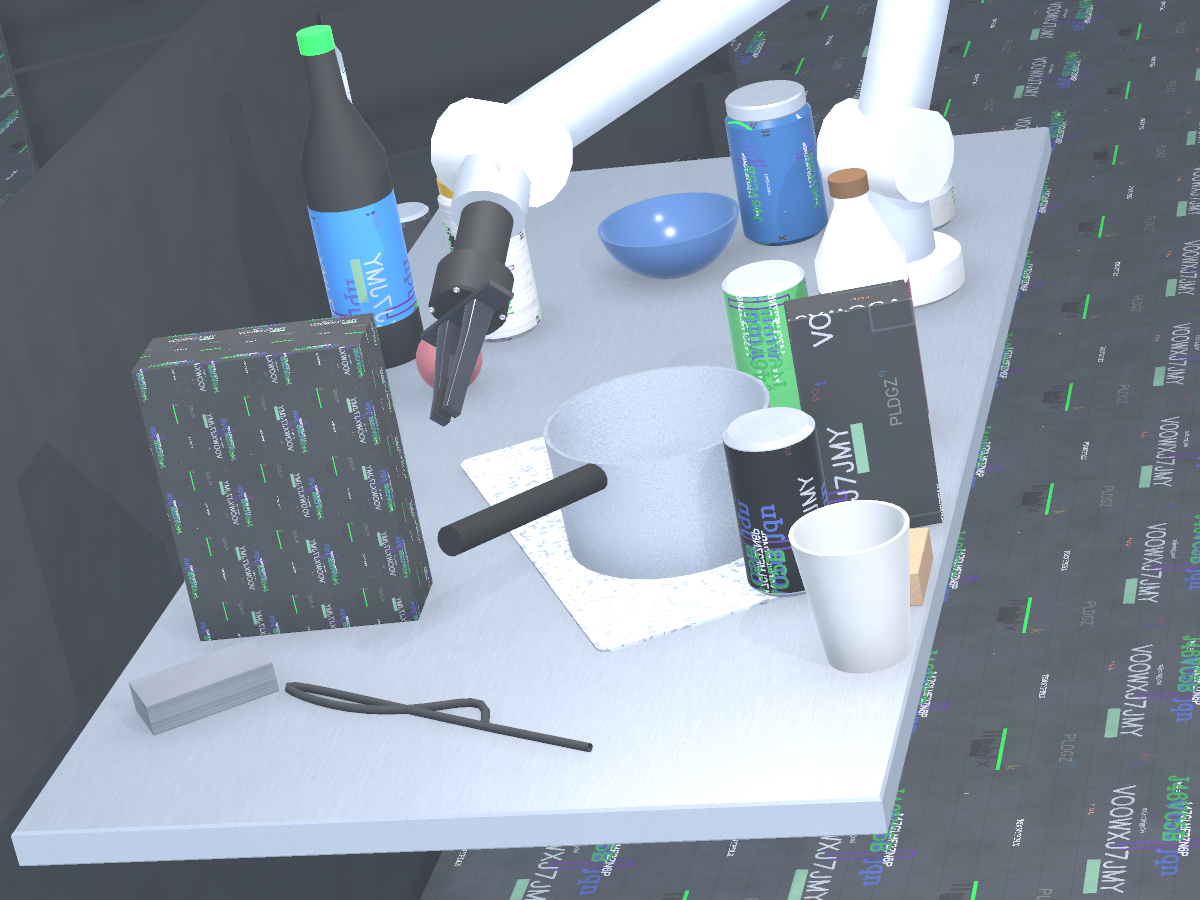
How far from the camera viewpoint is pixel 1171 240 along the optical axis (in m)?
4.59

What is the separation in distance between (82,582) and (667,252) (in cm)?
61.2

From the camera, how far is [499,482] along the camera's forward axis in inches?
100.40

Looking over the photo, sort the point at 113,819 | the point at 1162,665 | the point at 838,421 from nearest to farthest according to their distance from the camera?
1. the point at 113,819
2. the point at 838,421
3. the point at 1162,665

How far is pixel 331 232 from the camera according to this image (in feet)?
9.08

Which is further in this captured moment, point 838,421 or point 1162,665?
point 1162,665

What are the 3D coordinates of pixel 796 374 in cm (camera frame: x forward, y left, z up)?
(231.2, -14.1, 5.4)

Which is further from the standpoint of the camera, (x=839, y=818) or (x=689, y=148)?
(x=689, y=148)

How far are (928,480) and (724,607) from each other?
0.18m

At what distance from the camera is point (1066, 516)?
385.7cm

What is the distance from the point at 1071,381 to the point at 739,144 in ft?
4.67

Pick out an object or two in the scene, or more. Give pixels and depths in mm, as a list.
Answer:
- bottle (354, 207): 2755 mm

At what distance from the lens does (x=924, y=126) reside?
2.68m

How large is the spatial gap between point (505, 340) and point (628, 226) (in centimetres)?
19.5

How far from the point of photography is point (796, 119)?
2872mm

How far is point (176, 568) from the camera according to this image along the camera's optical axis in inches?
108.92

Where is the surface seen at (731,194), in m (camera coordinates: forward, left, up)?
(3.064, -0.125, 0.244)

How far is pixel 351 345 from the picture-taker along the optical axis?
2.27 metres
